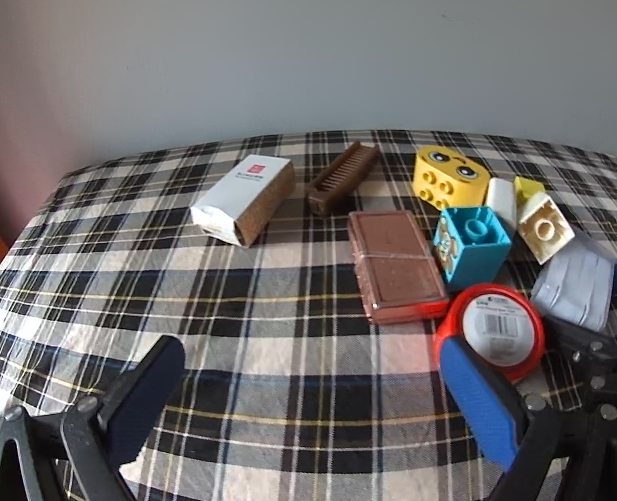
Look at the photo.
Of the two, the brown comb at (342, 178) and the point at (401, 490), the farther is the brown comb at (342, 178).
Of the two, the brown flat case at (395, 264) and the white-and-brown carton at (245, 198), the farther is the white-and-brown carton.
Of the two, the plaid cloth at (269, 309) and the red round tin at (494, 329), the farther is the plaid cloth.
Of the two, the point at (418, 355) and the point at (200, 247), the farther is the point at (200, 247).
